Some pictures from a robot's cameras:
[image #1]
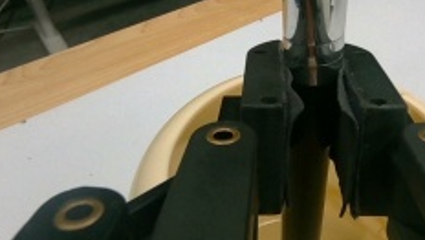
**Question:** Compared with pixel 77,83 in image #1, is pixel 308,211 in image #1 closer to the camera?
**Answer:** Yes

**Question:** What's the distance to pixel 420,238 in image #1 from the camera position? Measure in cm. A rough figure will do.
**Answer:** 7 cm

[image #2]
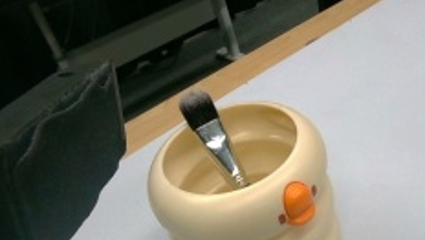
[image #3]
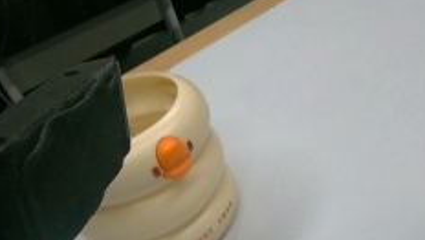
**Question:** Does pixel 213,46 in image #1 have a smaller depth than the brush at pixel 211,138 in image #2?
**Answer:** No

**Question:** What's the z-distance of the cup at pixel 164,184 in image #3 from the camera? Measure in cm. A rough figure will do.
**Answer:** 22 cm

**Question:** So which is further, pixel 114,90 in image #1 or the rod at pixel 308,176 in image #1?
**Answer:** Pixel 114,90 in image #1

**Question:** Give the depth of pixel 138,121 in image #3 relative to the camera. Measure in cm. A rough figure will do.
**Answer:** 29 cm

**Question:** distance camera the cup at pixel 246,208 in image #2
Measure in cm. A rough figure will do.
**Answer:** 19 cm

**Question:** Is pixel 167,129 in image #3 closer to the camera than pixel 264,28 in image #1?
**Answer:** Yes

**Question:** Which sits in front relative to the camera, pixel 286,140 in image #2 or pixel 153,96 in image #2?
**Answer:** Pixel 286,140 in image #2

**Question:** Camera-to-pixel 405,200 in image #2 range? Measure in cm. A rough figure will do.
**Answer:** 27 cm

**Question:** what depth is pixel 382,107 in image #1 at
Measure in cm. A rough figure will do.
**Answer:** 8 cm

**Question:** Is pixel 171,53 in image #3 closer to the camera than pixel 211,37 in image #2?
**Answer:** Yes

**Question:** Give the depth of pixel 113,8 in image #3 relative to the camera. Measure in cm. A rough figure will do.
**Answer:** 192 cm

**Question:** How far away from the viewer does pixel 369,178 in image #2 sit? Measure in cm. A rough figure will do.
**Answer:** 30 cm

